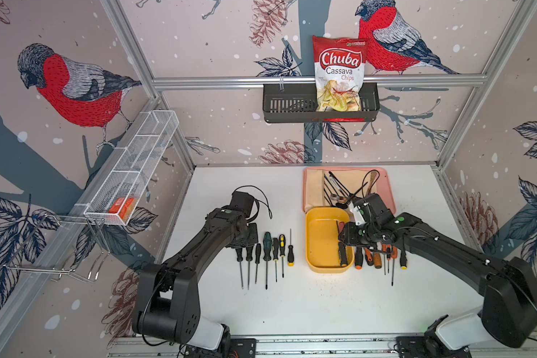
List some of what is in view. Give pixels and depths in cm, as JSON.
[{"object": "slim black yellow-capped screwdriver", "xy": [291, 263], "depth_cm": 90.7}, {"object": "black orange stubby screwdriver", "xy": [359, 258], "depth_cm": 90.9}, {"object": "black ribbed handle screwdriver", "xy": [257, 261], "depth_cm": 92.1}, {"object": "green black handle screwdriver", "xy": [267, 258], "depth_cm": 91.7}, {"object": "large yellow black screwdriver", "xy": [283, 252], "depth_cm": 94.3}, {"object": "black yellow screwdriver in box", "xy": [275, 257], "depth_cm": 93.0}]
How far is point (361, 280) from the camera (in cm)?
88.9
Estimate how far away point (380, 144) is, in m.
1.219
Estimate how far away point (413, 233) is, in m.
0.575
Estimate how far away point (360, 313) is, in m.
0.826
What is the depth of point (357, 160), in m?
1.268
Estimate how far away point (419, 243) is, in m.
0.555
